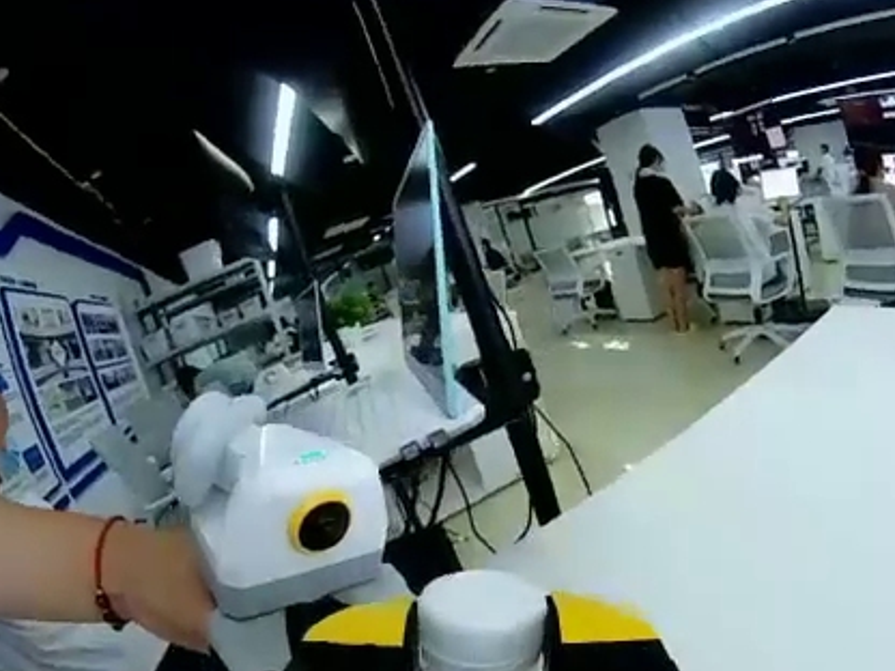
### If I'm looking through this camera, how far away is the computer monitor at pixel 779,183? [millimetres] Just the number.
2505

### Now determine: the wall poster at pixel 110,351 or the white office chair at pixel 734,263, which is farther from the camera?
wall poster

